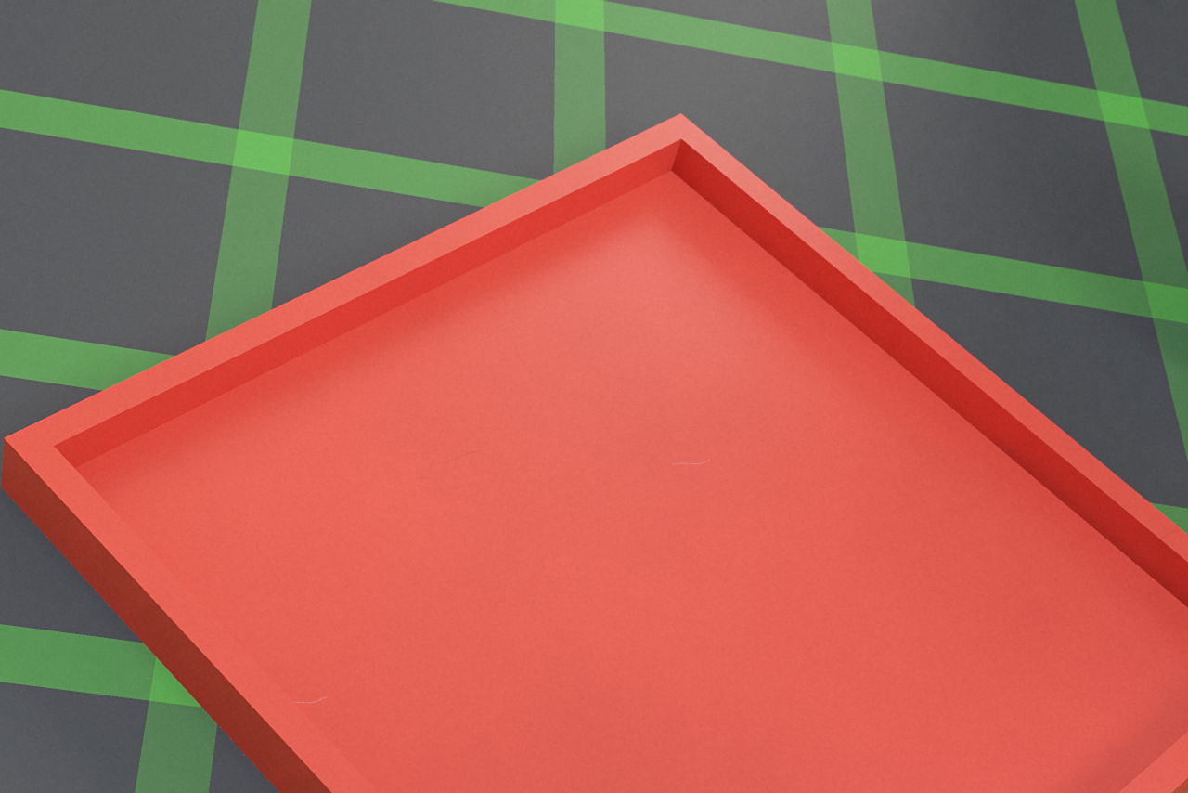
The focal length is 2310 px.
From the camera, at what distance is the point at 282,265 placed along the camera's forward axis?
360mm

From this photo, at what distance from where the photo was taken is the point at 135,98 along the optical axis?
37.9 cm

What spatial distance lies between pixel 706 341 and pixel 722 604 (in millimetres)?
53

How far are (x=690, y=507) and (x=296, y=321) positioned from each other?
0.210 ft

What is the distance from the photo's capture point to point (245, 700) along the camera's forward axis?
0.292 m

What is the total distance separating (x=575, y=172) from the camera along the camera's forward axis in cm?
37.5

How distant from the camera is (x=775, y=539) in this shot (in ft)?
1.116

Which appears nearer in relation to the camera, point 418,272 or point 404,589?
point 404,589

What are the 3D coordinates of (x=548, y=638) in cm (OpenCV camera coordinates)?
(-0.6, 3.3, 31.8)

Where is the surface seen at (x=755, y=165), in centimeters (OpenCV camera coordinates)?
(2.8, -4.0, 40.3)

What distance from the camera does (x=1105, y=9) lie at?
0.462 metres

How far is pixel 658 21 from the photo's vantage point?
42.6 centimetres

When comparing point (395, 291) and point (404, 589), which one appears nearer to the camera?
point (404, 589)

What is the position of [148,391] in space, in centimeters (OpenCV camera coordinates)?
(-6.2, -0.1, 32.3)

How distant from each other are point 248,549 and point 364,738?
3.4 centimetres

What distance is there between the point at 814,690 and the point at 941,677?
0.79 inches

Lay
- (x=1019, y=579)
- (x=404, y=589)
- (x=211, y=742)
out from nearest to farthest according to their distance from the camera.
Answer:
(x=211, y=742)
(x=404, y=589)
(x=1019, y=579)

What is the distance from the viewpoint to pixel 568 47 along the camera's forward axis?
41.4 cm

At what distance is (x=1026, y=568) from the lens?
348mm

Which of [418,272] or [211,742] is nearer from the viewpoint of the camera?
[211,742]

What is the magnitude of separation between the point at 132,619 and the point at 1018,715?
0.124 m

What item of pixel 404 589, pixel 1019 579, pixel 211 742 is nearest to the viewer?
pixel 211 742

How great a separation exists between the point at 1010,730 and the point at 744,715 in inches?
1.54
